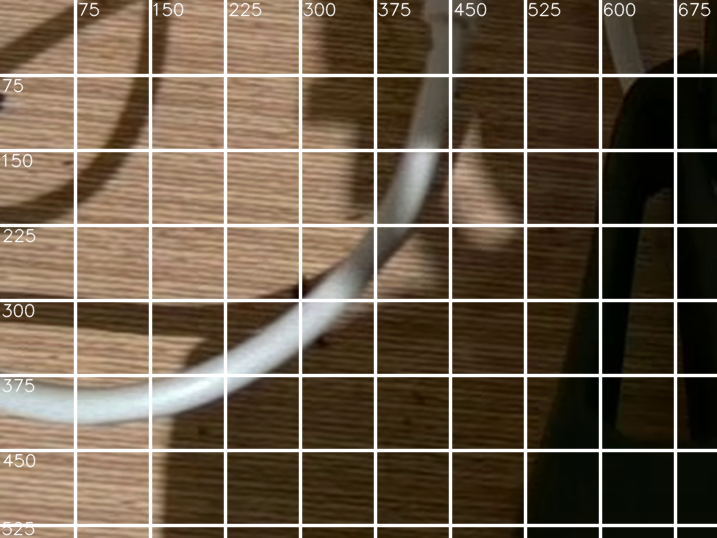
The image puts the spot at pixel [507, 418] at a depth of 12.3 cm.
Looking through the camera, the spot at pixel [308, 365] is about 12.8 cm away.
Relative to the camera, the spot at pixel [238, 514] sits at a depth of 12.6 cm.
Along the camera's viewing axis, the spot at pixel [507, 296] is 12.6 cm out.
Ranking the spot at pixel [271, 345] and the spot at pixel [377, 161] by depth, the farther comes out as the spot at pixel [377, 161].
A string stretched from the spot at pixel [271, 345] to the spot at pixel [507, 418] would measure 2.8 cm.
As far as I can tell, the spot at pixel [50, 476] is 13.1 cm from the camera.
